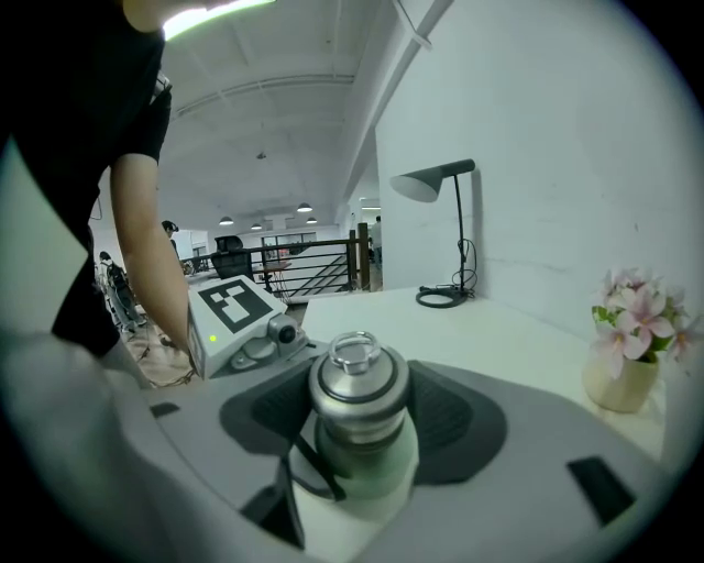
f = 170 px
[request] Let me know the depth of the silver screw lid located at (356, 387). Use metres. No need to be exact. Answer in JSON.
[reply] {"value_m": 0.07}
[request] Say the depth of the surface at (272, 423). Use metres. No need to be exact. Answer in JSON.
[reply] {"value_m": 0.06}
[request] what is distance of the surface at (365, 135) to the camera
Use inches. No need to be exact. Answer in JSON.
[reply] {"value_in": 59}
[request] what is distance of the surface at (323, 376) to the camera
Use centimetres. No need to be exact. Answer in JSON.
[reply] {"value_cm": 8}
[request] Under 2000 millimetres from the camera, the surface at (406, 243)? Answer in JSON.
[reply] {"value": true}
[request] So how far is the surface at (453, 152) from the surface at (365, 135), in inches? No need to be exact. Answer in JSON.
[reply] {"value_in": 59}
